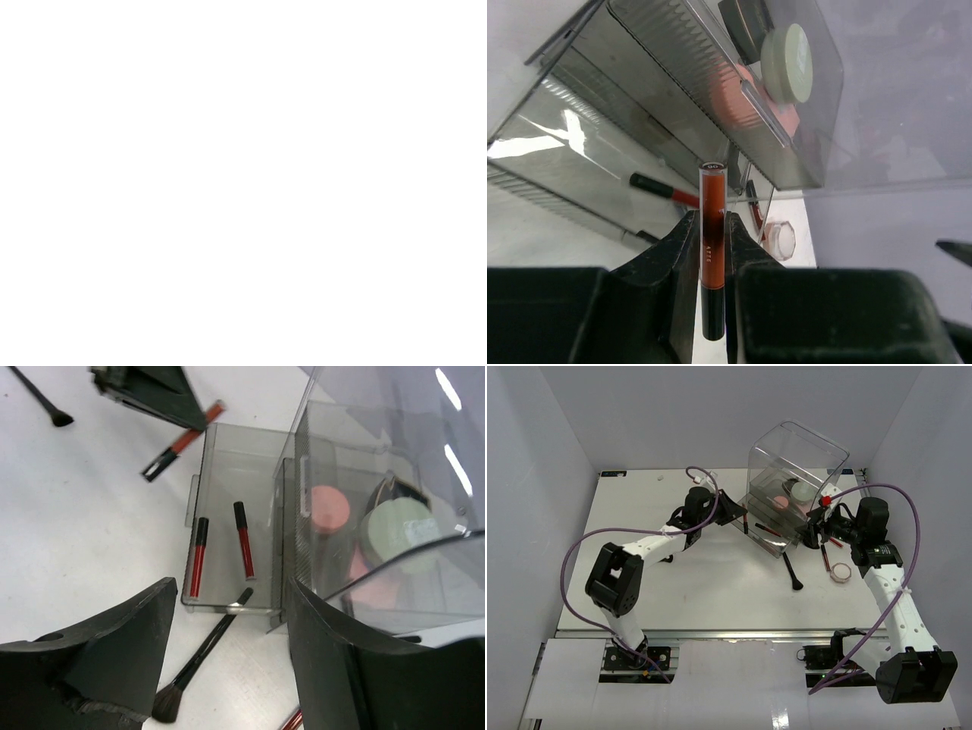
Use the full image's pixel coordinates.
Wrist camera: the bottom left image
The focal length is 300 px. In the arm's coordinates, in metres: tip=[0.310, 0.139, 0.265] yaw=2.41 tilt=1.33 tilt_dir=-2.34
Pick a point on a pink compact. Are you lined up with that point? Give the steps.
Pink compact: pixel (330, 509)
Spot straight below the gripper: (209, 648)
Offset right in the picture ≈ 0.118 m
Offset up in the picture ≈ 0.131 m
Picture right, in the arm's axes = (cos(yaw), sin(yaw)) = (cos(2.41), sin(2.41)) = (-0.744, 0.668)
Picture up, in the arm's axes = (-sin(yaw), cos(yaw)) = (-0.668, -0.744)
Move = offset right · picture right + offset up · picture up = 0.118 · (-0.744, 0.668) + 0.131 · (-0.668, -0.744) = (-0.175, -0.019) m
Goal = tip + move = (0.310, 0.139) + (-0.175, -0.019) = (0.135, 0.120) m
Distance to move = √((-0.175)² + (-0.019)²) = 0.176 m
Lined up (within 0.02 m)? 0.176 ≥ 0.02, so no
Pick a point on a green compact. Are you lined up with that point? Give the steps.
Green compact: pixel (394, 529)
Spot straight below the gripper: (209, 648)
Offset right in the picture ≈ 0.170 m
Offset up in the picture ≈ 0.097 m
Picture right, in the arm's axes = (cos(yaw), sin(yaw)) = (cos(2.41), sin(2.41)) = (-0.744, 0.668)
Picture up, in the arm's axes = (-sin(yaw), cos(yaw)) = (-0.668, -0.744)
Move = offset right · picture right + offset up · picture up = 0.170 · (-0.744, 0.668) + 0.097 · (-0.668, -0.744) = (-0.191, 0.041) m
Goal = tip + move = (0.310, 0.139) + (-0.191, 0.041) = (0.119, 0.180) m
Distance to move = √((-0.191)² + 0.041²) = 0.195 m
Lined up (within 0.02 m)? 0.195 ≥ 0.02, so no
